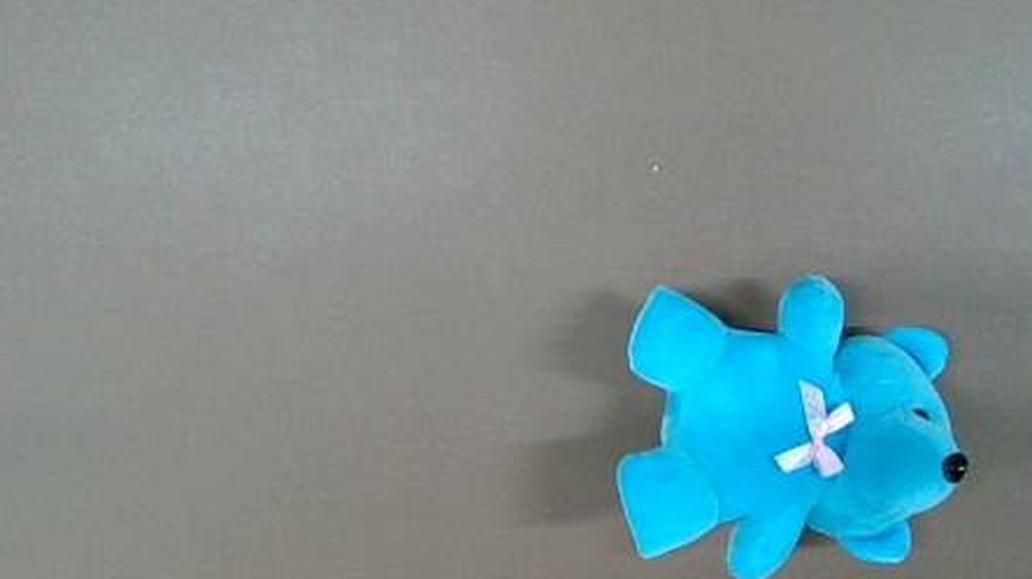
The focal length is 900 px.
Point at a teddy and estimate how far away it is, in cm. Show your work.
Pixel: (807, 424)
Opposite edges: (660, 437), (947, 414)
Size in pixels = sqrt((947 - 660)^2 + (437 - 414)^2) = 288 px
Physical size ≈ 16.5 cm
Distance from the camera = focal length * physical size / size in pixels = 900 * 16.5 / 288 = 51.6 cm
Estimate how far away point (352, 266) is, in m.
0.541
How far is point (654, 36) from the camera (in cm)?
51.0
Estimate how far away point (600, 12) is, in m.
0.509
